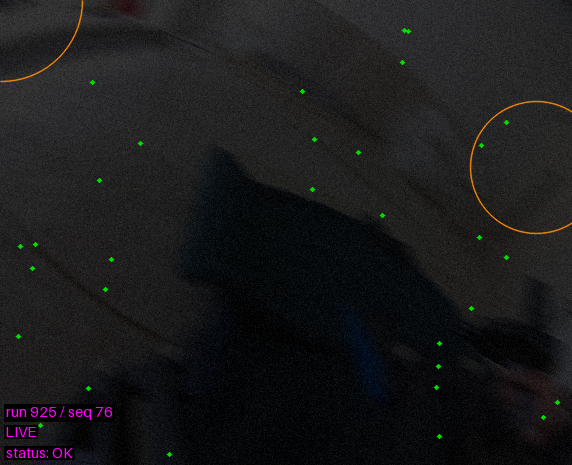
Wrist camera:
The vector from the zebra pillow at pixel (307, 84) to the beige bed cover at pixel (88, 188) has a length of one thousand four hundred forty millimetres.
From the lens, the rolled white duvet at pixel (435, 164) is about one thousand eighty-four millimetres away.
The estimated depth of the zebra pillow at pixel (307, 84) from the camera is one thousand two hundred seventy millimetres.
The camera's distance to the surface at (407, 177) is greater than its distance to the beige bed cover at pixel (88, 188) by one thousand nineteen millimetres.
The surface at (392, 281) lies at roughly three hundred thirteen millimetres from the camera.
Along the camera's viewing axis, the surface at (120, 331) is one hundred four millimetres out.
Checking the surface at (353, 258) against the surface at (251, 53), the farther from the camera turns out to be the surface at (251, 53).
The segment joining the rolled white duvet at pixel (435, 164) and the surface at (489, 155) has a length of one thousand two hundred seventy-two millimetres.
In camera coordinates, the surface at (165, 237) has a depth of one hundred sixty-two millimetres.
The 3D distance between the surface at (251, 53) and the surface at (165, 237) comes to one thousand five hundred eighty-three millimetres.
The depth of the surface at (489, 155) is one thousand six hundred nine millimetres.
